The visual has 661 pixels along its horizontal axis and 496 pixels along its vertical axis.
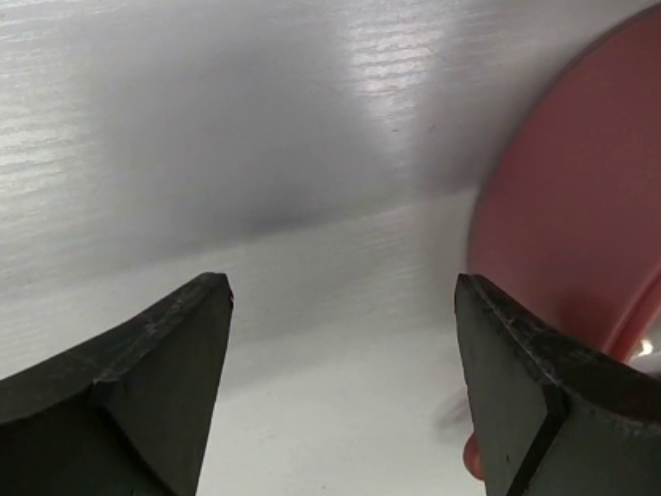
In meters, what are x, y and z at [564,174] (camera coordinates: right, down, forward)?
(0.054, -0.017, 0.140)

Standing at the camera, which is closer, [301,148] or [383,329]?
[301,148]

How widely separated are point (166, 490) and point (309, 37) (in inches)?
3.82

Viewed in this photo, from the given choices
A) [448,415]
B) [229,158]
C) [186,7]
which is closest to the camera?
[186,7]

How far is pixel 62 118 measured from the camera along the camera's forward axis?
0.139 meters

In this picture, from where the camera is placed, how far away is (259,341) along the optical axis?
0.613 feet

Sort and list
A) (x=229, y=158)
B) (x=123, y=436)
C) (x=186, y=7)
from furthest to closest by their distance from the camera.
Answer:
1. (x=229, y=158)
2. (x=186, y=7)
3. (x=123, y=436)

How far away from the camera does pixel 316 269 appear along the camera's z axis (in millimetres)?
177

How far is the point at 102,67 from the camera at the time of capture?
13.5 cm

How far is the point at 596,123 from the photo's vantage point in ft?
0.455

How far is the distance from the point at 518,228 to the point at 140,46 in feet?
0.318

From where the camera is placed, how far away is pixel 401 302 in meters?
0.191

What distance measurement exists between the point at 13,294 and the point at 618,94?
0.155 m

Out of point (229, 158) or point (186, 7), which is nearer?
point (186, 7)

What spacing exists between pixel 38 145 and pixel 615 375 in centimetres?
12.6

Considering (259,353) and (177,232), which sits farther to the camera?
(259,353)

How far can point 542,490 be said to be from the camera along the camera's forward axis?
0.276 ft

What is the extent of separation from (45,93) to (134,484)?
0.086 metres

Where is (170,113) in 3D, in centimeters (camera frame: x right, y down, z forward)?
(-3.7, -3.1, 14.3)

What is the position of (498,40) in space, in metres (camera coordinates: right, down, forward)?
(0.042, -0.052, 0.151)

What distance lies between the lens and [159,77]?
13.8 cm

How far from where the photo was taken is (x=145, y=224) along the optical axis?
158mm

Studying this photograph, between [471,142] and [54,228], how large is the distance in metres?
0.108
